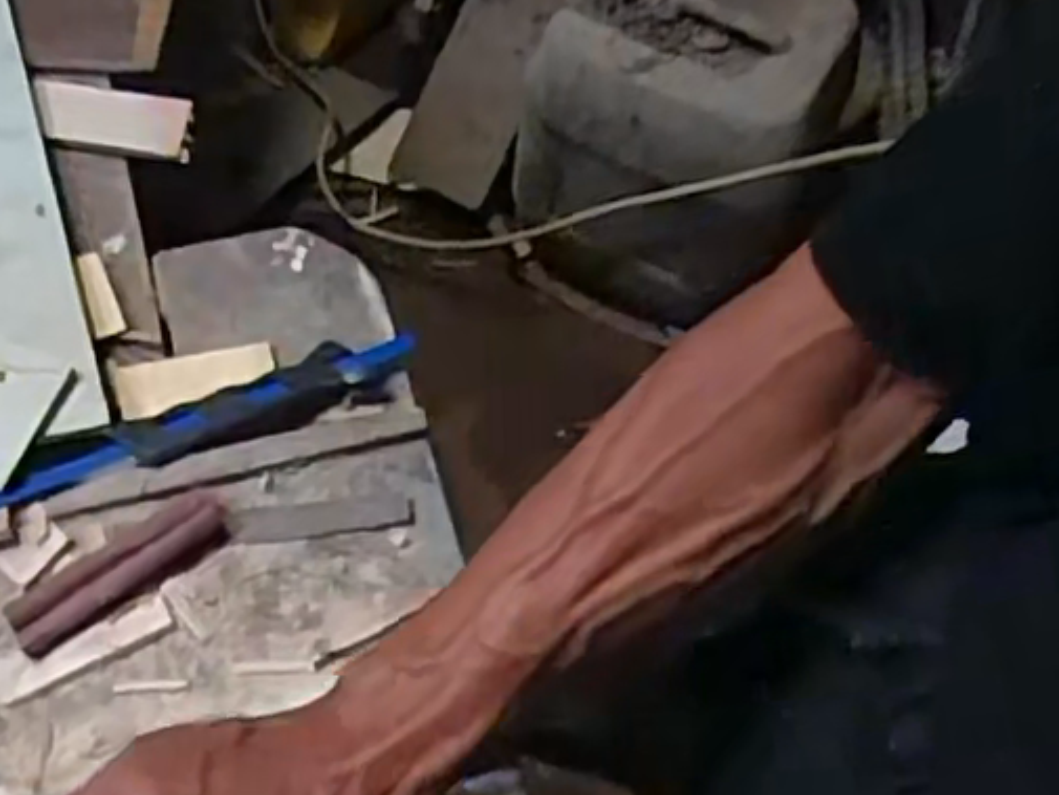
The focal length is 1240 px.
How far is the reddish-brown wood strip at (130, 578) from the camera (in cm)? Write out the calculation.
Edge pixels: (15, 636), (227, 505)
Physical span: about 10.8 cm
Span in pixels = sqrt((227 - 15)^2 + (636 - 505)^2) = 249 px
Depth = focal length * physical span / span in pixels = 1240 * 10.8 / 249 = 53.8 cm
